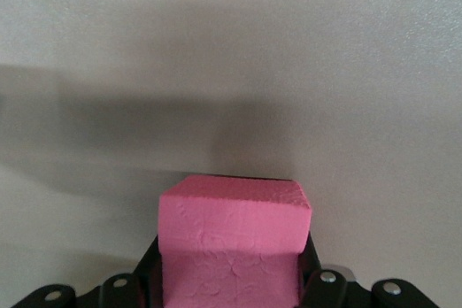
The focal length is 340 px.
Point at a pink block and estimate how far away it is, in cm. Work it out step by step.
Location: (233, 233)
Edge pixels: (162, 253), (296, 257)
Apparent size = √((296 - 162)² + (257 - 253)²) = 134 px
Real size ≈ 5.4 cm
Depth = focal length × real size / apparent size = 340 × 5.4 / 134 = 13.7 cm
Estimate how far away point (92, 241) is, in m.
0.214
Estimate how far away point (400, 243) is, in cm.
19.1
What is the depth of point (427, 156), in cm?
18.2
